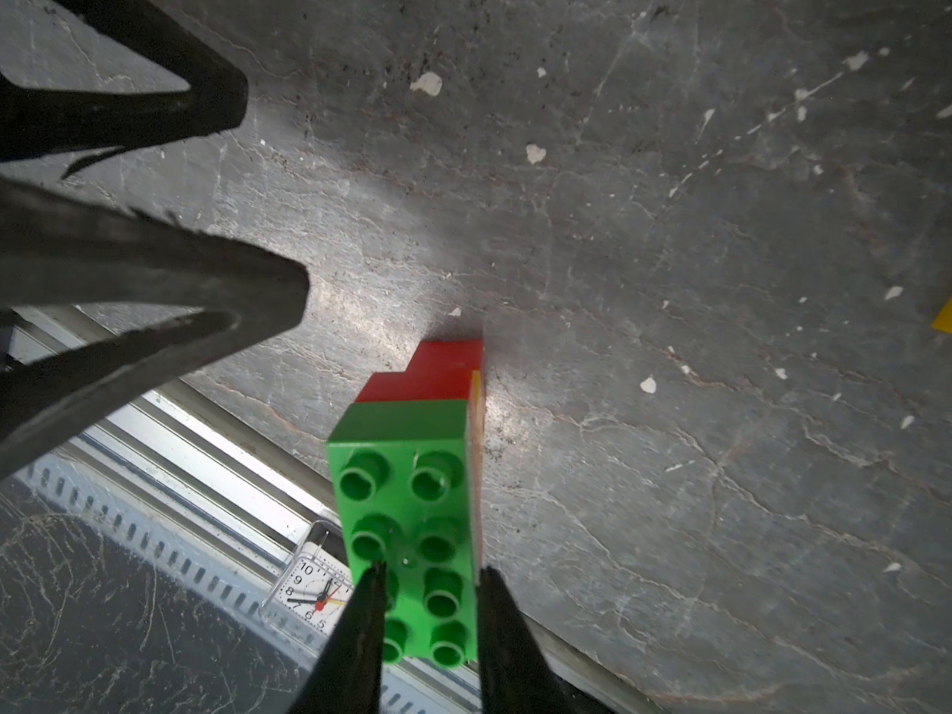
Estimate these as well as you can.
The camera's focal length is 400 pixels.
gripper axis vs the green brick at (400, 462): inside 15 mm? No.
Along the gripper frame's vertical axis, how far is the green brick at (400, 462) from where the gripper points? 28 mm up.
